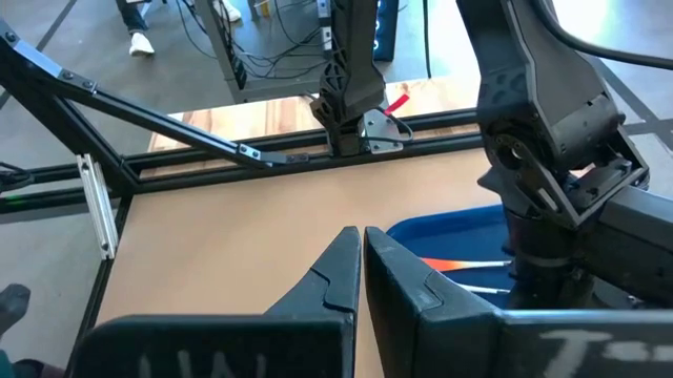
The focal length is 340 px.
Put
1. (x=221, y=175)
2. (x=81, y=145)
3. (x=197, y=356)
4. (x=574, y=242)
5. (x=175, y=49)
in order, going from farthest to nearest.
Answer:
(x=175, y=49) > (x=221, y=175) > (x=81, y=145) > (x=574, y=242) > (x=197, y=356)

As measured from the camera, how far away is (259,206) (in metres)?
0.523

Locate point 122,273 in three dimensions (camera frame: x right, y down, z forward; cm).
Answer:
(-29.8, 12.1, 47.8)

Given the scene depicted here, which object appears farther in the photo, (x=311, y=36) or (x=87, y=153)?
(x=311, y=36)

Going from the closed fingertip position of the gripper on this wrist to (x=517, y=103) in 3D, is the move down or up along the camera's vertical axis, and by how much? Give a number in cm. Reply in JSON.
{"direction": "up", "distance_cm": 7.1}

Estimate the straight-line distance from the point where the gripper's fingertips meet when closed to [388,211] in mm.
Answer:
392

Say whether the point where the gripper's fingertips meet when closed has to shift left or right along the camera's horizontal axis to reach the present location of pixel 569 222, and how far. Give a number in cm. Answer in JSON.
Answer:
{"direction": "right", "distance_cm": 14.1}

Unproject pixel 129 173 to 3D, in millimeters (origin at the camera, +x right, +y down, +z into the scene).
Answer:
(-322, -22, 535)

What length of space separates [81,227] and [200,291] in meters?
0.329

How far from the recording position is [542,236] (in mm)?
257

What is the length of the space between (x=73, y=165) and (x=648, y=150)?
2.051 meters

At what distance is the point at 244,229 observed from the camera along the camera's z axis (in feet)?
1.644

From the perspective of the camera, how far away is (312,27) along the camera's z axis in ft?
6.673

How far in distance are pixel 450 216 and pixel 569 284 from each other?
0.194 m

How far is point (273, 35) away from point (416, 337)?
2.206 metres

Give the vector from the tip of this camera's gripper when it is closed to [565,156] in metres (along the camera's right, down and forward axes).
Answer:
(0.133, -0.038, 0.101)

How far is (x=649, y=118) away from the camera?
1.599 m

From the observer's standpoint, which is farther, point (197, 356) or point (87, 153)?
point (87, 153)

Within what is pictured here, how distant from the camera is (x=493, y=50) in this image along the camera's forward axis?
0.730 ft

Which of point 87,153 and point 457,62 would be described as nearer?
point 87,153

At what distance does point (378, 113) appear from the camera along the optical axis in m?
0.566

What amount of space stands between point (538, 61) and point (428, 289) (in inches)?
7.85

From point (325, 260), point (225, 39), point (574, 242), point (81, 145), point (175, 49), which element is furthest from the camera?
point (175, 49)

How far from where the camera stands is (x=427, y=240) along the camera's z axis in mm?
457

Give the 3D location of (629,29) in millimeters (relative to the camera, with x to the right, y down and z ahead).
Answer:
(1746, -935, 2004)

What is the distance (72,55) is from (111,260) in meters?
2.865

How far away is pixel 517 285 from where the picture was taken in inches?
12.53
